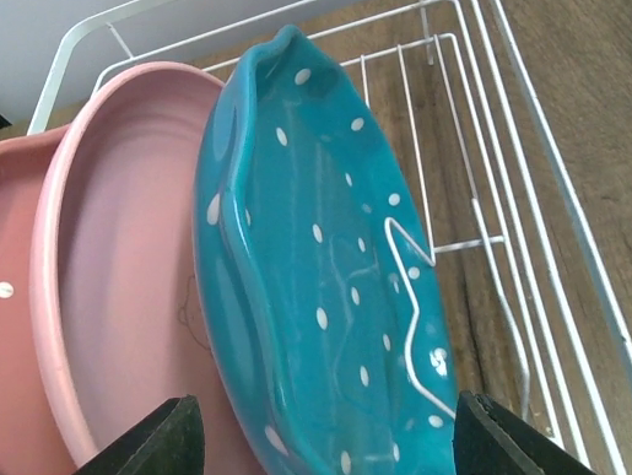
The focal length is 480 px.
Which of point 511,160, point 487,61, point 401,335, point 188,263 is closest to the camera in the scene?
point 188,263

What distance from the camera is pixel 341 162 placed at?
0.233 meters

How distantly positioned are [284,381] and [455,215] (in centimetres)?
23.8

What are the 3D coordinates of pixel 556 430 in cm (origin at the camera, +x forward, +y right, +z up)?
(22.7, 11.7, -9.4)

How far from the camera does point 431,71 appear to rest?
0.393 m

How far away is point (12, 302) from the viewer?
0.180 meters

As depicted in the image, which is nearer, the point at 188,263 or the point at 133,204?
the point at 133,204

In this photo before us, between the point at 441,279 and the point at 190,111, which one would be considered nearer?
the point at 190,111

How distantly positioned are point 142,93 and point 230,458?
14.2 centimetres

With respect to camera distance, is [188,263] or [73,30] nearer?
[188,263]

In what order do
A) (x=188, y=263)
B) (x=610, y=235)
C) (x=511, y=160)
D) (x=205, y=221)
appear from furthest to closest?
(x=511, y=160) → (x=610, y=235) → (x=188, y=263) → (x=205, y=221)

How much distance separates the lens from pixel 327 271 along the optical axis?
180 mm

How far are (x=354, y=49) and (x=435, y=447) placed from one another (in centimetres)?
34.9

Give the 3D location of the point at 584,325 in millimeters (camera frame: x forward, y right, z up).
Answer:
(255, 146, -48)

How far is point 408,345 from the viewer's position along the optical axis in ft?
0.813

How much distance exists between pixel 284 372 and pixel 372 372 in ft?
0.307

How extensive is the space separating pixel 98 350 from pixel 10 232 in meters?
0.070

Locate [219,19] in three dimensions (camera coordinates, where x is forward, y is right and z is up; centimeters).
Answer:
(52.8, -10.5, 23.7)

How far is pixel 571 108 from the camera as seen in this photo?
33.1cm

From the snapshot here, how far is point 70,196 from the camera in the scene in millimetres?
148

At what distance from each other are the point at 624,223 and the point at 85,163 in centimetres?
28.3

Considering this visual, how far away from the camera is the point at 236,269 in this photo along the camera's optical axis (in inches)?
4.26

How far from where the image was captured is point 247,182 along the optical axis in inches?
4.57
